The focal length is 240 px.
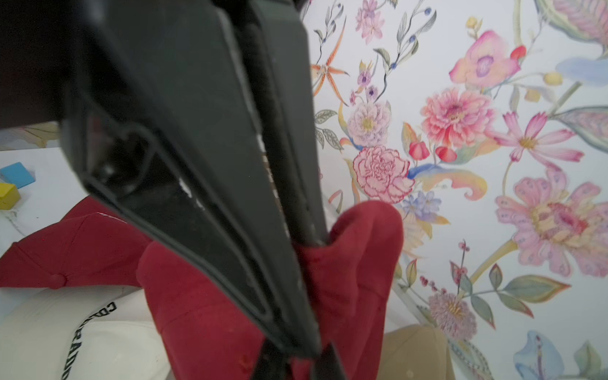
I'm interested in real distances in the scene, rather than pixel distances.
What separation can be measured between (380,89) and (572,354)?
54.1cm

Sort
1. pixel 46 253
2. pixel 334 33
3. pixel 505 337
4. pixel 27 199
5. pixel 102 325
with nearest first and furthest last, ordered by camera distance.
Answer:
pixel 102 325
pixel 46 253
pixel 27 199
pixel 505 337
pixel 334 33

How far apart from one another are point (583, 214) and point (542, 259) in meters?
0.09

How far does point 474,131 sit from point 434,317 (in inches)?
14.93

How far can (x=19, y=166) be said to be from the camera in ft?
1.42

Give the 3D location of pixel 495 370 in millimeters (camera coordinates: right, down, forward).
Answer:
(367, 323, 501)

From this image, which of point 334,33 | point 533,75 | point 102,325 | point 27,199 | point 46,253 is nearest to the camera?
point 102,325

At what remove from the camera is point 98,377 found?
0.808 feet

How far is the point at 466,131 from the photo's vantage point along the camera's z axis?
1.482 feet

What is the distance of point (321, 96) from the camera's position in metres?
0.69

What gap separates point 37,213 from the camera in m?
0.41

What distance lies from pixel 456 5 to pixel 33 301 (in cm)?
79.0

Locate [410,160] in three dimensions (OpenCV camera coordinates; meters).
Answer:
(0.231, -0.062, 0.535)

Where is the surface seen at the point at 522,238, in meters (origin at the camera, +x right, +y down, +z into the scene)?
(0.368, 0.076, 0.429)

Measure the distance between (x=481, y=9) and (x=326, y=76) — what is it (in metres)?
0.35

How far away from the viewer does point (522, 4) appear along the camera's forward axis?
0.37m

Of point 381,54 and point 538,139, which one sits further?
point 381,54

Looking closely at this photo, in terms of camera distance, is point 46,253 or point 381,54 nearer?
point 46,253

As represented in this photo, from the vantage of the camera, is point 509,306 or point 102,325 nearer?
point 102,325

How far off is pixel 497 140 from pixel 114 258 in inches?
24.25

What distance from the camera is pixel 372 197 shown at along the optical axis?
621mm

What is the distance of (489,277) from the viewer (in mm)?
476

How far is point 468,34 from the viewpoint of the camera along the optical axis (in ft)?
1.39
